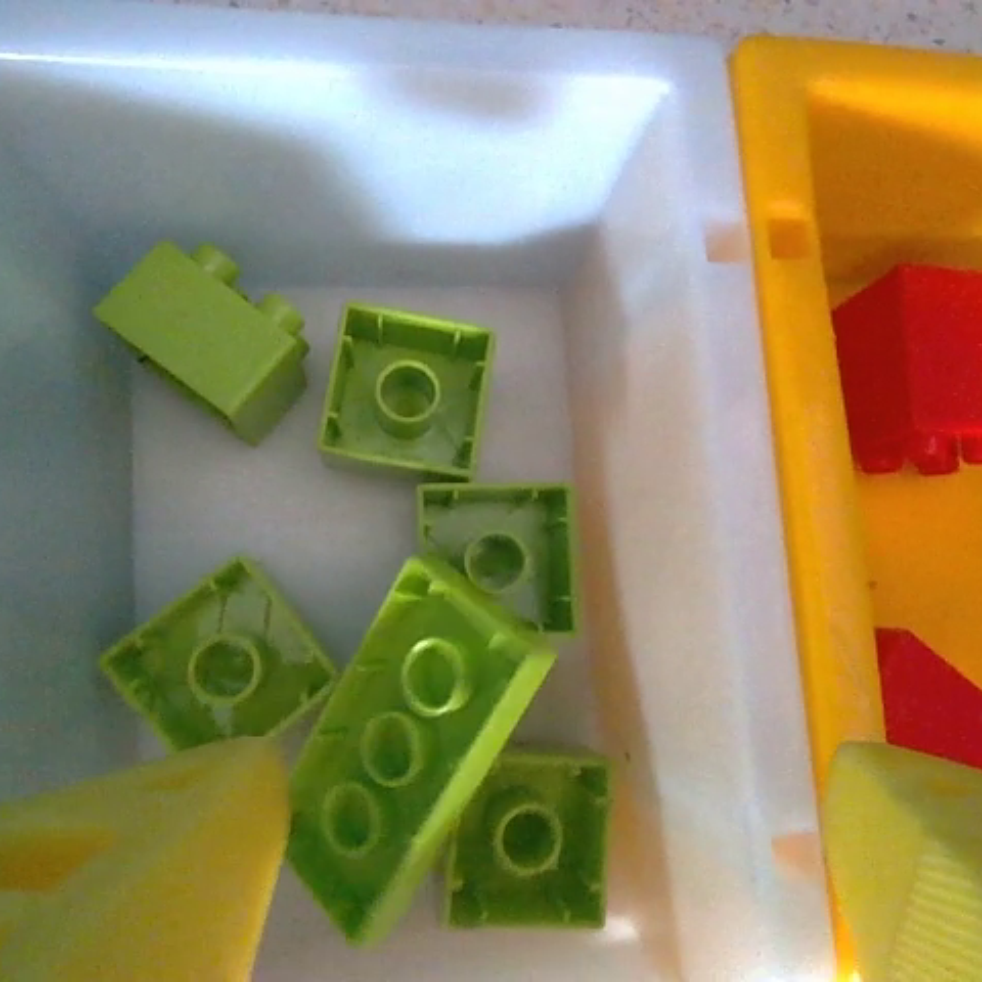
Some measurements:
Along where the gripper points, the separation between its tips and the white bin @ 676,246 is 2.2 inches.
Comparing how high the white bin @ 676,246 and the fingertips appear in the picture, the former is higher.
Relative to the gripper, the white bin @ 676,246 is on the right.
